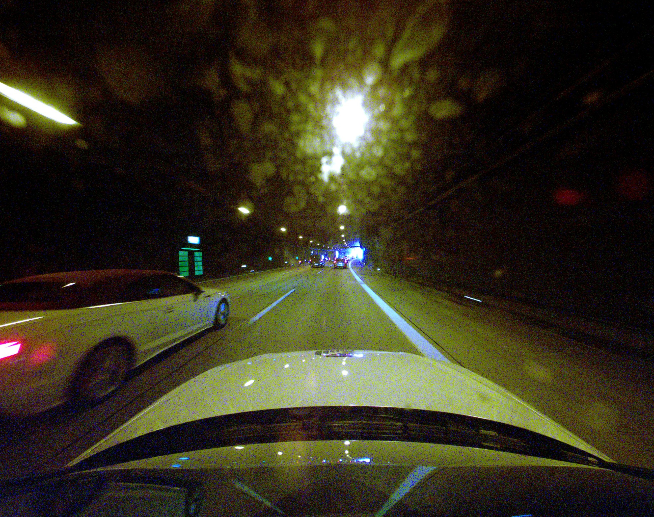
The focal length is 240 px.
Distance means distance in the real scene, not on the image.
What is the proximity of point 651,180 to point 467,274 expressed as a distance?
242 inches

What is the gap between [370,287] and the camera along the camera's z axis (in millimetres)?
12238

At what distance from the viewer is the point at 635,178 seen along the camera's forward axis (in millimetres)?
4178

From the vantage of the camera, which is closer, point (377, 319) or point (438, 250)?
point (377, 319)

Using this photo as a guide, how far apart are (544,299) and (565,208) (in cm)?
222

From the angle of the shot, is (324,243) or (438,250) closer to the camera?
(438,250)

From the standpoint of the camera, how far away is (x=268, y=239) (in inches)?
1474

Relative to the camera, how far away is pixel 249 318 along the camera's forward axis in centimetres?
621

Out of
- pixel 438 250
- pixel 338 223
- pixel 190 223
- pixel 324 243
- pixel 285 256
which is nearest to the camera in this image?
pixel 438 250

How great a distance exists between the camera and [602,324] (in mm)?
4663

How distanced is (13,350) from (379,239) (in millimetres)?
31018

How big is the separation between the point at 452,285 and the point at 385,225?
42.2 feet

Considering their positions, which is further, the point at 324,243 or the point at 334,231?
the point at 324,243

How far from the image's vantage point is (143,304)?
335cm

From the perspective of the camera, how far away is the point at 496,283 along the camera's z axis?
8044mm

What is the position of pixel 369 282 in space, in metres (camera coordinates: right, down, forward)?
(2.28, 1.51, 14.78)

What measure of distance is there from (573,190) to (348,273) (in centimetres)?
1828

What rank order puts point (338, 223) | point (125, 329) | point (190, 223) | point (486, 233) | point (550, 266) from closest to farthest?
point (125, 329)
point (550, 266)
point (486, 233)
point (190, 223)
point (338, 223)

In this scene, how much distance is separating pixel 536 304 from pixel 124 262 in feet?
56.3

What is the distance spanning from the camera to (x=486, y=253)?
8.44 meters

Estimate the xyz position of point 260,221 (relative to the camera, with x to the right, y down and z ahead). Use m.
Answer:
(-6.45, -3.14, 22.17)

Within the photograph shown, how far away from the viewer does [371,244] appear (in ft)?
135

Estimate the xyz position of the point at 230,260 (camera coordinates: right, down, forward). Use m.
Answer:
(-10.19, 0.35, 24.68)
